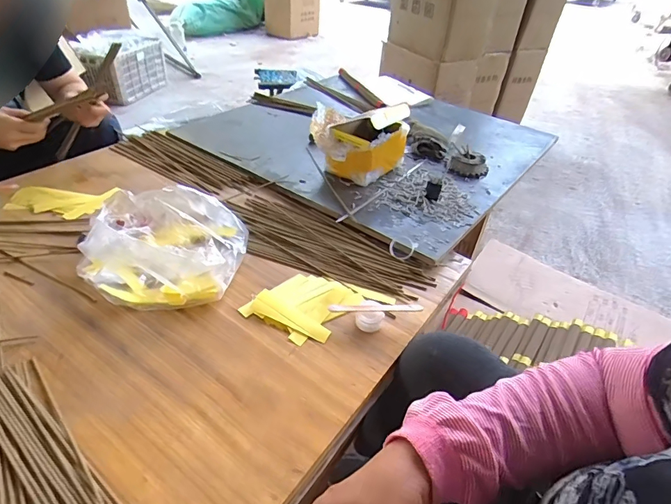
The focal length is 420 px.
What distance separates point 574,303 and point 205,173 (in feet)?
3.50

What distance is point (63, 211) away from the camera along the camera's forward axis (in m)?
0.69

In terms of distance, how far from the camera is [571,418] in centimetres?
31.3

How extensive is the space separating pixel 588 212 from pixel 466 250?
0.74m

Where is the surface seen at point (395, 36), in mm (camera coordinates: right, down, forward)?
(278, -1003, 1928)

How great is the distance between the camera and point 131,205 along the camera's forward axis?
0.63 meters

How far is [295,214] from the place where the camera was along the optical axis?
72.5cm

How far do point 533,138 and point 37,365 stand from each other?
3.555 ft

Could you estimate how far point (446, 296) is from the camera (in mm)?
603

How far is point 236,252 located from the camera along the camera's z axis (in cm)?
60.6

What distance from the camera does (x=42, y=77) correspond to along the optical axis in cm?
94.5

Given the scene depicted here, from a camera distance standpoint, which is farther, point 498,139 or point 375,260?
point 498,139

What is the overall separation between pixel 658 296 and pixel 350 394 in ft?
4.13

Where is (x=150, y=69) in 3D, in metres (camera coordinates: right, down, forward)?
(-1.044, -1.025, 2.303)

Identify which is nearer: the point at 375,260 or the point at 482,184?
the point at 375,260

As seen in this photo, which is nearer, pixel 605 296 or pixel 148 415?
pixel 148 415

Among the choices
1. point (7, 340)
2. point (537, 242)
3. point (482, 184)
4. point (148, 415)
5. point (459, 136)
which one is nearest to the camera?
point (148, 415)

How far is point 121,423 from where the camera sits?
1.374 feet

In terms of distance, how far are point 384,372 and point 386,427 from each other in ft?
0.69

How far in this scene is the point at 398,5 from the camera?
1.98 meters

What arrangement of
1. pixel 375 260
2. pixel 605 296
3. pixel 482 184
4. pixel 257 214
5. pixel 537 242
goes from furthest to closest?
pixel 537 242 → pixel 605 296 → pixel 482 184 → pixel 257 214 → pixel 375 260

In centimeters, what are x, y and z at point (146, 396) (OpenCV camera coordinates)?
(-20.4, 15.5, 44.5)

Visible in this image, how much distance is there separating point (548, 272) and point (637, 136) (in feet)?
5.20
